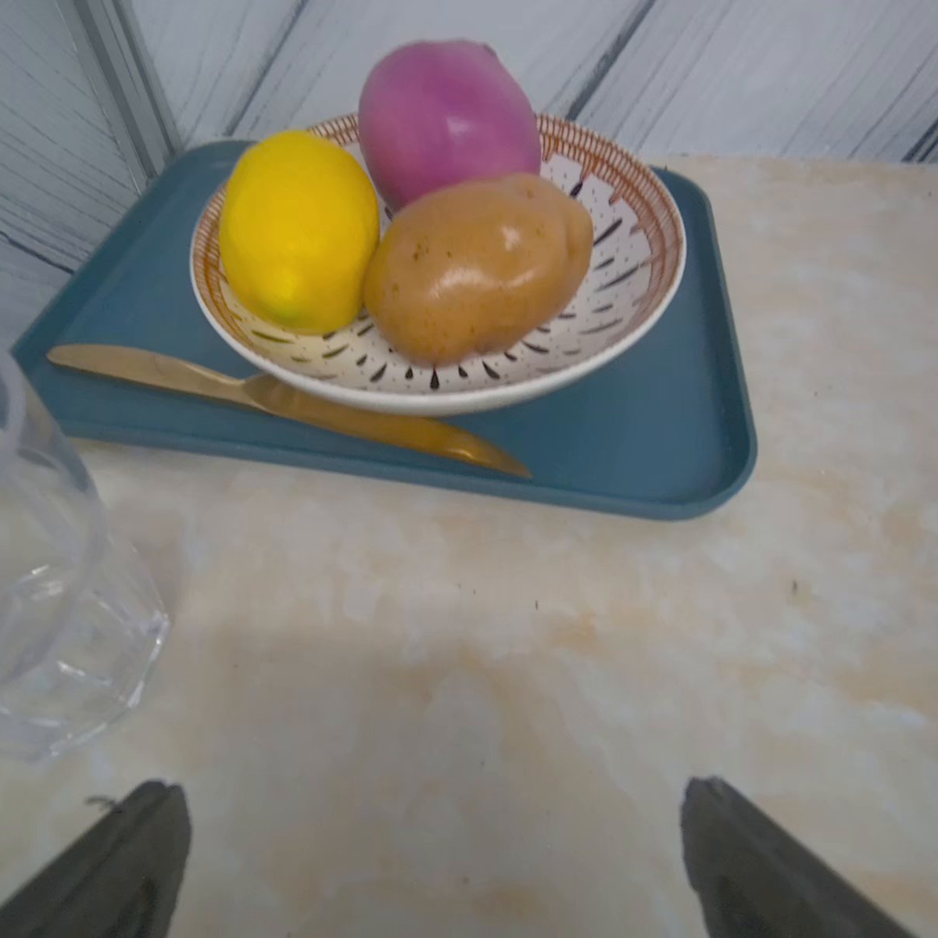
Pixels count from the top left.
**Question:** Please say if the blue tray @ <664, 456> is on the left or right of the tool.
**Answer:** right

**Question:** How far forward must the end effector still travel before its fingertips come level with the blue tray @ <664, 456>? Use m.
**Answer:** 0.116

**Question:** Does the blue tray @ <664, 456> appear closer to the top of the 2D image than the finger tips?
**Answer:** yes

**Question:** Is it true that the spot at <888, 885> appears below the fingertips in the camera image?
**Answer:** yes

